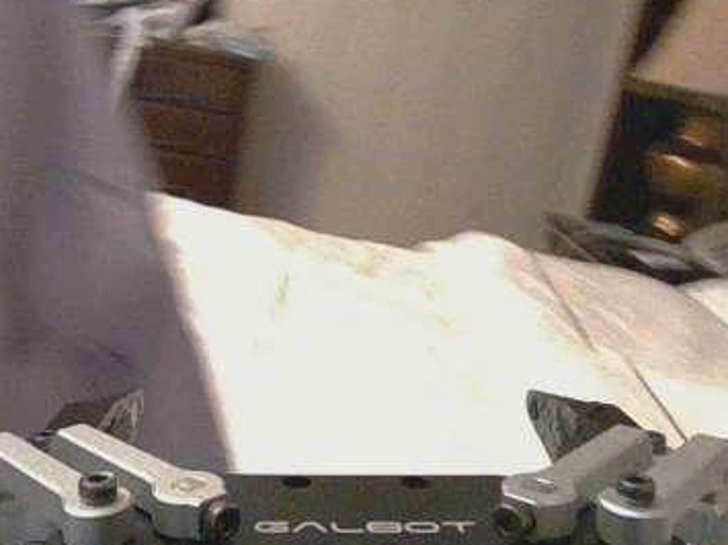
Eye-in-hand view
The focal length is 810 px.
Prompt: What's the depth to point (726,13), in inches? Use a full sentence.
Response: The distance between the lens and point (726,13) is 88.0 in.

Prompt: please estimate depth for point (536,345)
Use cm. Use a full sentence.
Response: Point (536,345) sits 109.9 cm from the camera.

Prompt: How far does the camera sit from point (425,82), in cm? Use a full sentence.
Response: The distance from the camera to point (425,82) is 362.5 cm.

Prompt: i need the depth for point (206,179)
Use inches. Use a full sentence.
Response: In camera coordinates, point (206,179) has a depth of 124.0 in.

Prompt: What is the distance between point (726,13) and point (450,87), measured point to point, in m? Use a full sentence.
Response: The real-world distance between point (726,13) and point (450,87) is approximately 1.536 m.

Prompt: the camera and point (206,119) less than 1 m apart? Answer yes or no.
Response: no

